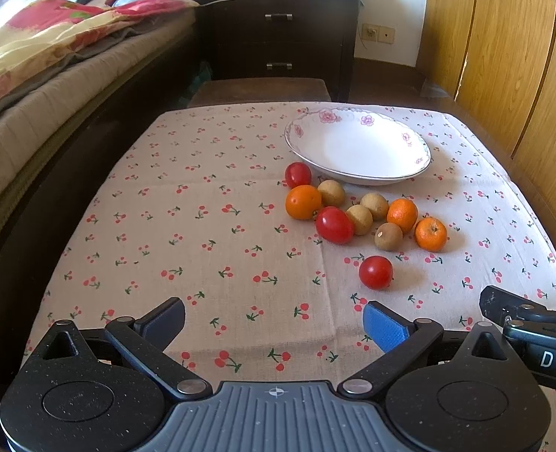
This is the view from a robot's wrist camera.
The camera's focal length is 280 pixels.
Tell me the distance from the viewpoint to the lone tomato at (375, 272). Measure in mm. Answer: 210 millimeters
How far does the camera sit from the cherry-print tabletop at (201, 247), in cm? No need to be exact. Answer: 25 centimeters
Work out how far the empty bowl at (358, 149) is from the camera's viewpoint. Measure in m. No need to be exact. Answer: 0.36 meters
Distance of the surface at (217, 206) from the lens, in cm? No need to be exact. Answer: 29 centimeters
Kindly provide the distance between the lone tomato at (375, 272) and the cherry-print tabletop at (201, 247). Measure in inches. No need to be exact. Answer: 6 inches
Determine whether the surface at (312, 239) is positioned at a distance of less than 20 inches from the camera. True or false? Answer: True
